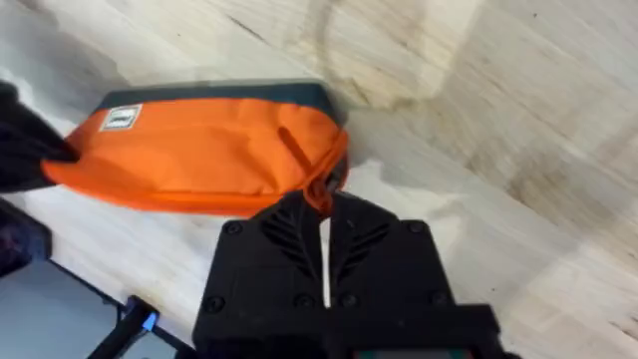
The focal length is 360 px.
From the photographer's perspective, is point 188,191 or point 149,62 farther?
point 149,62

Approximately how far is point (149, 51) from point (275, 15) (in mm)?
117

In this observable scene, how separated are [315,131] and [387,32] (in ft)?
0.254

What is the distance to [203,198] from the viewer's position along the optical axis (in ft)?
0.758

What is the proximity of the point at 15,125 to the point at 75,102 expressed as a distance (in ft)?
0.373

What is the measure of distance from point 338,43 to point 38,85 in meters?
0.303

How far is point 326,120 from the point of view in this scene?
238 millimetres

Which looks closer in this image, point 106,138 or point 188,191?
point 188,191

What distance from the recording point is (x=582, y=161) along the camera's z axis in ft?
0.766

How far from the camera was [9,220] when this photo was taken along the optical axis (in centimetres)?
47.5

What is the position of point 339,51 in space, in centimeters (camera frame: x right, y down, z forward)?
(1.1, -8.3, 24.7)

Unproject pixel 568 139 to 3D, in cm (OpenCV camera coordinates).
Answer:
(15.5, -2.2, 23.0)

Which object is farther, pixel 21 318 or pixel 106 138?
pixel 21 318

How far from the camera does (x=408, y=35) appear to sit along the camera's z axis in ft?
0.750

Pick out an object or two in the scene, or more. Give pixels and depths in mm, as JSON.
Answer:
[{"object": "bag", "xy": [199, 145], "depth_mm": 244}]

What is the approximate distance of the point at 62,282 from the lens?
6.354 ft

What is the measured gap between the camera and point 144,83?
1.017ft

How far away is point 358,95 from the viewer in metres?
0.257
